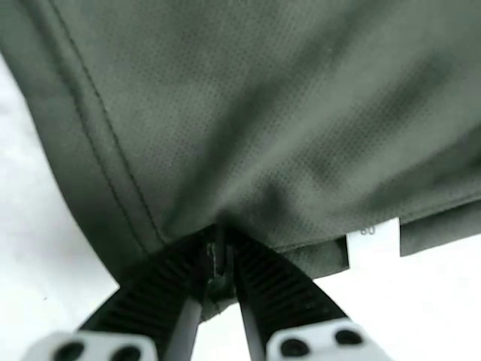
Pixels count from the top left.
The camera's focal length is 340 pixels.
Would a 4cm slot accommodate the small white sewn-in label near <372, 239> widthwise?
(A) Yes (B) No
A
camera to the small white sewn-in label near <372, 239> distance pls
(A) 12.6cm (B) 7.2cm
A
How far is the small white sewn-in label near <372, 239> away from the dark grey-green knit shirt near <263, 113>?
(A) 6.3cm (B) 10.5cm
A
